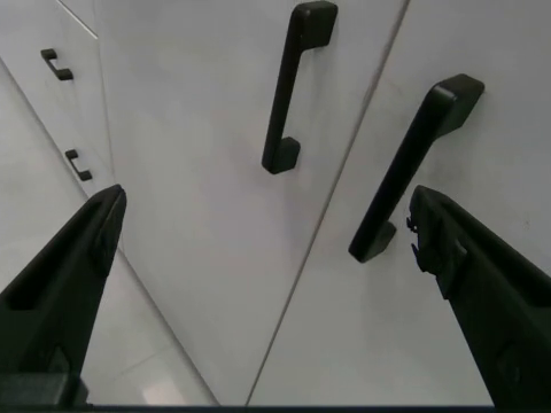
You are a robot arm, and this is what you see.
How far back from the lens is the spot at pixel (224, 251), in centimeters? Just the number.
36.2
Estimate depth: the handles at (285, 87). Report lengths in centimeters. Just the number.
19.5
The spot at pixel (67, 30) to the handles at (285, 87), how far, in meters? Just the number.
0.513
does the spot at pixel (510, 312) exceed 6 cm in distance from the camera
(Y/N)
Y
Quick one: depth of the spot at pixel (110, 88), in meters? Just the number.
0.470
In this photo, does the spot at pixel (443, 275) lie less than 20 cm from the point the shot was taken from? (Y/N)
Y
